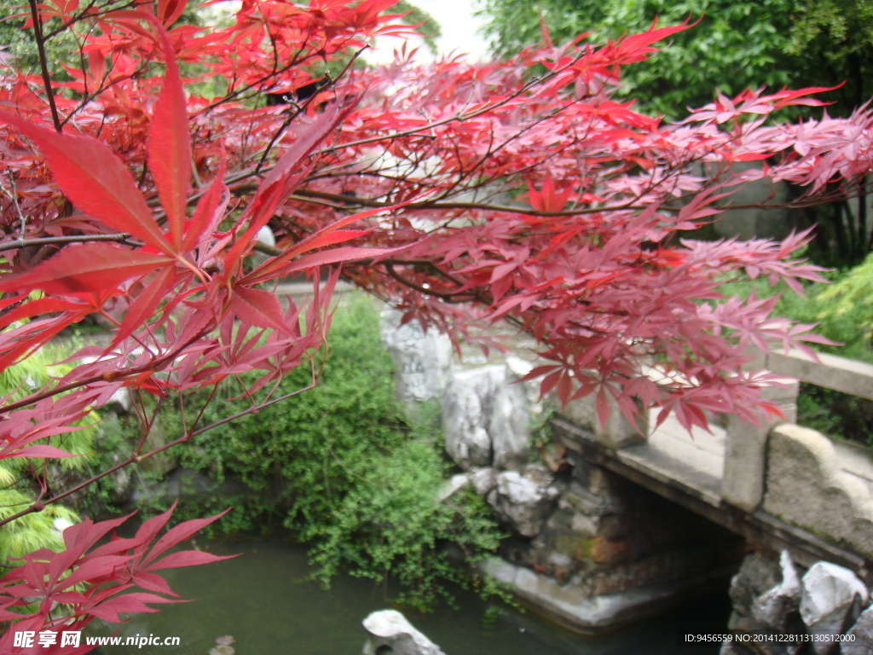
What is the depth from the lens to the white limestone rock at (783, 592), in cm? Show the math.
Edge pixels: (792, 561), (757, 623)
Actual size across the line of sight ≈ 32.5 cm
Size in the image = √((792 − 757)² + (623 − 561)²) = 71 px
Focal length ≈ 610 px
Depth = focal length × actual size / size in the image = 610 × 32.5 / 71 = 279.2 cm
